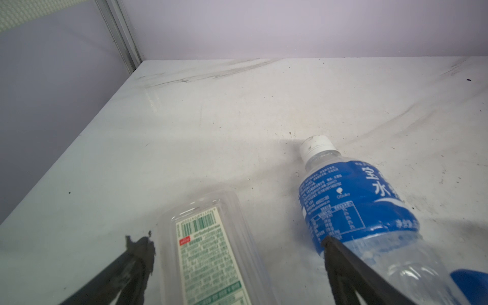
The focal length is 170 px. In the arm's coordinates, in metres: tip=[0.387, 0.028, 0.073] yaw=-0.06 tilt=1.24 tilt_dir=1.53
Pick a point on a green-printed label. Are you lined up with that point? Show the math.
Green-printed label: at (209, 253)
Spot straight below the gripper: (243, 271)
Error right in the picture ≈ -0.017 m
Error up in the picture ≈ -0.003 m
Picture right, in the arm's axes = (cos(yaw), sin(yaw)) = (cos(-0.06), sin(-0.06)) = (0.998, -0.060)
Picture up, in the arm's axes = (-sin(yaw), cos(yaw)) = (0.060, 0.998)
Move = error right × picture right + error up × picture up = -0.017 × (0.998, -0.060) + (-0.003) × (0.060, 0.998) = (-0.017, -0.002) m
Goal = tip + move = (0.387, 0.028) + (-0.017, -0.002) = (0.370, 0.026) m
Length of the move = √((-0.017)² + (-0.002)²) = 0.017 m
Lined up (within 0.02 m)? 0.017 < 0.02, so yes
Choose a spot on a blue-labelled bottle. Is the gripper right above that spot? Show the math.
Blue-labelled bottle: at (354, 201)
Spot straight below the gripper: (243, 271)
Error right in the picture ≈ 0.070 m
Error up in the picture ≈ 0.022 m
Picture right, in the arm's axes = (cos(yaw), sin(yaw)) = (cos(-0.06), sin(-0.06)) = (0.998, -0.060)
Picture up, in the arm's axes = (-sin(yaw), cos(yaw)) = (0.060, 0.998)
Move = error right × picture right + error up × picture up = 0.070 × (0.998, -0.060) + 0.022 × (0.060, 0.998) = (0.071, 0.018) m
Goal = tip + move = (0.387, 0.028) + (0.071, 0.018) = (0.458, 0.046) m
Length of the move = √(0.071² + 0.018²) = 0.073 m
Lined up (within 0.02 m)? 0.073 ≥ 0.02, so no
